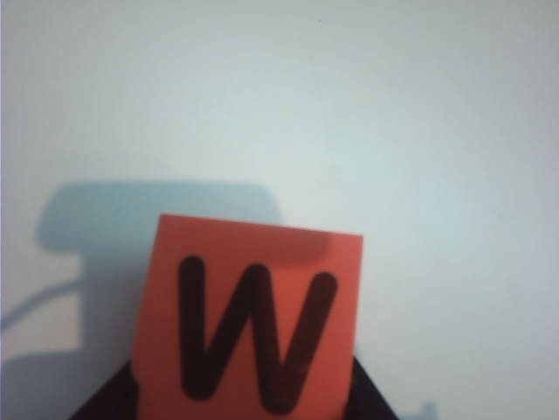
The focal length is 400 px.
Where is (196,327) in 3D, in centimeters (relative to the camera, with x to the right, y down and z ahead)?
(-2.0, 2.7, 9.1)

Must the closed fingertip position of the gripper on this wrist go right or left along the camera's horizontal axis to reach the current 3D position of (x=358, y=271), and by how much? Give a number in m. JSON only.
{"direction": "right", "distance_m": 0.026}

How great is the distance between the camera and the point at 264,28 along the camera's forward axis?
0.168m

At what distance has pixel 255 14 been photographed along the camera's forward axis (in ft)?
0.553

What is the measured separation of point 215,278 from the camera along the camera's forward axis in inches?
3.72

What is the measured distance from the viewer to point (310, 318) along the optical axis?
9.0cm

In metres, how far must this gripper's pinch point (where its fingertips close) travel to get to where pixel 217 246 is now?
0.029

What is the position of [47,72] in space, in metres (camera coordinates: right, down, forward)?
(-0.086, -0.050, 0.145)

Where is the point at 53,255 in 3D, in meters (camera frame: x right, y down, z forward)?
(-0.077, 0.015, 0.134)

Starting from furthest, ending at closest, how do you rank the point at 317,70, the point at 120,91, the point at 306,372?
the point at 317,70 > the point at 120,91 > the point at 306,372

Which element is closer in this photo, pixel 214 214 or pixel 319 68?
pixel 214 214

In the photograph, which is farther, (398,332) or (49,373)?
(398,332)

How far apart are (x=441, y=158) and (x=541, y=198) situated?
0.052 metres

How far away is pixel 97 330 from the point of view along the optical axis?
0.132 metres

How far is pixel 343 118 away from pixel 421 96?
4.0 centimetres

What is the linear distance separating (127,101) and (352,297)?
0.112m

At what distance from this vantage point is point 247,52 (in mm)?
164

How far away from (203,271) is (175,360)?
0.020 m

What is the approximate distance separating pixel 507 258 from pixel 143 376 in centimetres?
15.3

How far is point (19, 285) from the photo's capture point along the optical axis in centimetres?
13.0

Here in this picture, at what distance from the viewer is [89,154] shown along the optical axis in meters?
0.143

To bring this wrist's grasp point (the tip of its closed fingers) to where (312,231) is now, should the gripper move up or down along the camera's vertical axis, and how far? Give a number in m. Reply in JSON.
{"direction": "up", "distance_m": 0.032}

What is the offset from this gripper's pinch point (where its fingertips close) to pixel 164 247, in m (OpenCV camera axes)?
(-0.020, -0.028, 0.001)

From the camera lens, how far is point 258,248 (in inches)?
3.79

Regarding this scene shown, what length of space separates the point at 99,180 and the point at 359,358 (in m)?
0.115

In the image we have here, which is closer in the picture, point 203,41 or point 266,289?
point 266,289

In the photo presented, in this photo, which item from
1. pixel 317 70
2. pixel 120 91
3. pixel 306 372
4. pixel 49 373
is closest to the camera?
pixel 306 372
